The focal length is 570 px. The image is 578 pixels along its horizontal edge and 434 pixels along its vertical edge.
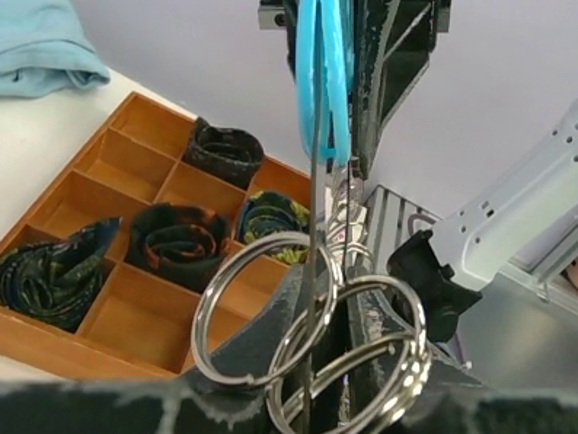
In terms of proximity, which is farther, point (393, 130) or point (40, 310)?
point (393, 130)

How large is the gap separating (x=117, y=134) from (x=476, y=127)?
481mm

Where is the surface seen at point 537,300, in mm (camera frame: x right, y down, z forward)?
(382, 129, 846)

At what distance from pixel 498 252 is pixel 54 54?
0.531 m

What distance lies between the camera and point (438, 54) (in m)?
0.742

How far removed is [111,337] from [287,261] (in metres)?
0.183

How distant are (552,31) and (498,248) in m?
0.363

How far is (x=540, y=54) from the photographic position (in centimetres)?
70.9

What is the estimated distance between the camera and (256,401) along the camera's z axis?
6.8 cm

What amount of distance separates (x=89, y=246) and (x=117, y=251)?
0.211 ft

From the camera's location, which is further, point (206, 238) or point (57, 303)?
point (206, 238)

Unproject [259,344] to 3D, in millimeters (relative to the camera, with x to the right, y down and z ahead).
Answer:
(-4, 20, 92)

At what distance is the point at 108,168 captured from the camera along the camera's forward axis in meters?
0.636

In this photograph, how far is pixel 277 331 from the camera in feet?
0.322

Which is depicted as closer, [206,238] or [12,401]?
[12,401]

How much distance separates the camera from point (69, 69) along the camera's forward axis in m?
0.682

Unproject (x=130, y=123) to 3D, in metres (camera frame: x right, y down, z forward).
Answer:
(-0.184, -0.110, 0.677)

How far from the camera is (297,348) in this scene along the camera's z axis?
0.304 feet

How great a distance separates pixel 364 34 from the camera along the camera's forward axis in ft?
0.574

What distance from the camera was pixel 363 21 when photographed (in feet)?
0.576

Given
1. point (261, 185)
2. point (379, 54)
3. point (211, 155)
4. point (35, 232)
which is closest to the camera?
point (379, 54)

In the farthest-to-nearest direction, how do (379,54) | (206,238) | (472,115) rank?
(472,115), (206,238), (379,54)

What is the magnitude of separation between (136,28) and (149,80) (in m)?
0.078
